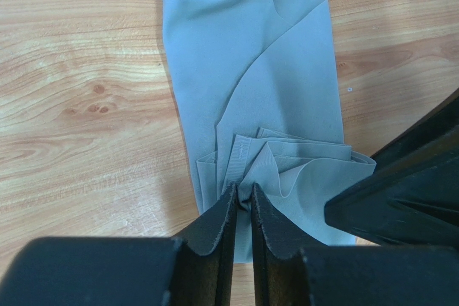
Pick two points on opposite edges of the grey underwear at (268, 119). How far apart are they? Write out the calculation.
True size ~ 9.5 cm
Edge pixels: (184, 137), (340, 105)
Apparent size = sqrt((340 - 184)**2 + (137 - 105)**2) = 159 px
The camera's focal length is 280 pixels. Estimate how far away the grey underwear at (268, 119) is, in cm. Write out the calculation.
Distance = focal length * true size / apparent size = 280 * 9.5 / 159 = 16.7 cm
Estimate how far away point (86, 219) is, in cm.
14.4
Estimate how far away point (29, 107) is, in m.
0.140
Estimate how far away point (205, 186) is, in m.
0.152
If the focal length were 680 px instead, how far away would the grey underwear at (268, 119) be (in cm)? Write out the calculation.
Distance = focal length * true size / apparent size = 680 * 9.5 / 159 = 40.6 cm
